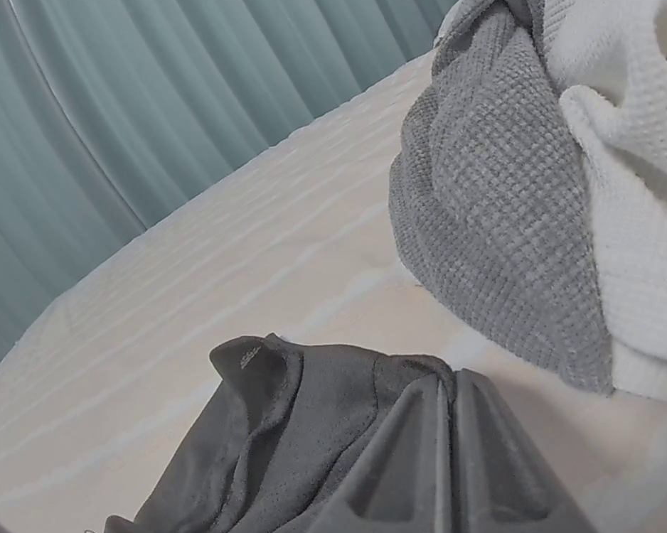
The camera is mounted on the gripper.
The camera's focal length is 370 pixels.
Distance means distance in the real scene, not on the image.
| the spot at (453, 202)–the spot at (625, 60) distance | 5.8cm |
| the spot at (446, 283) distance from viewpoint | 12.6cm |
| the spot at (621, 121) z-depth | 6.2cm |
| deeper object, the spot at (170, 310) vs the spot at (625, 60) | the spot at (170, 310) |
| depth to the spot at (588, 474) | 7.6cm |
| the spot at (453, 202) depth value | 9.6cm |
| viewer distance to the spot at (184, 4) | 107.5cm |
